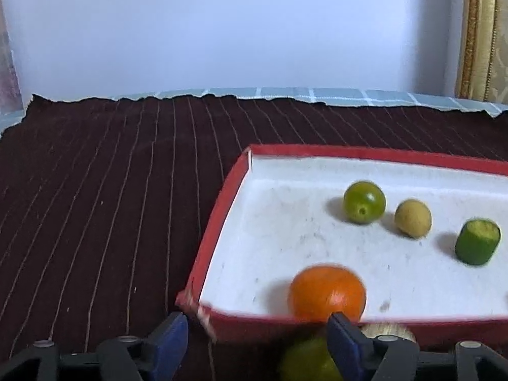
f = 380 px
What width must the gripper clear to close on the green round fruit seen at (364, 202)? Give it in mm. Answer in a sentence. Measured across, the green round fruit seen at (364, 202) comes to 34mm.
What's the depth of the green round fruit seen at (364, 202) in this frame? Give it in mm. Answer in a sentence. From the viewpoint of this photo, the green round fruit seen at (364, 202) is 276mm away.
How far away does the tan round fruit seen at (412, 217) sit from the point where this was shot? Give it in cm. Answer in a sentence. Measured from the camera, the tan round fruit seen at (412, 217) is 26.3cm away.
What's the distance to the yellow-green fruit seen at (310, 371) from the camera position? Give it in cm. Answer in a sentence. Looking through the camera, the yellow-green fruit seen at (310, 371) is about 16.0cm away.
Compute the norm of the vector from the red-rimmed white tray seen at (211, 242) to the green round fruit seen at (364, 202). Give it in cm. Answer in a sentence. The red-rimmed white tray seen at (211, 242) and the green round fruit seen at (364, 202) are 12.0cm apart.
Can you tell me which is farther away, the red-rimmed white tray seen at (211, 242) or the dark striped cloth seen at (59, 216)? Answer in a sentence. Of the pair the red-rimmed white tray seen at (211, 242) and the dark striped cloth seen at (59, 216), the one farther out is the dark striped cloth.
